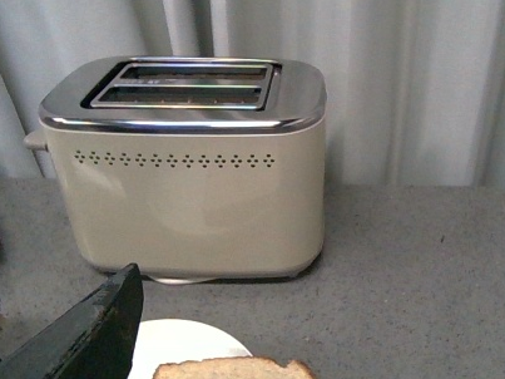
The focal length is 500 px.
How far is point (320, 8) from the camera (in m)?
0.579
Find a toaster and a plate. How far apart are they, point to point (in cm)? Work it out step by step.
Toaster: pixel (188, 160), depth ≈ 41.6 cm
Plate: pixel (172, 340), depth ≈ 42.7 cm
Gap in the image plane ≈ 15.6 cm
Depth gap = 42.7 - 41.6 = 1.1 cm
Total distance = sqrt(gap in the image plane^2 + depth gap^2) = sqrt(15.6^2 + 1.1^2) = 15.6 cm
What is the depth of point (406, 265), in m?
0.518
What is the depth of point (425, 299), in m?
0.478
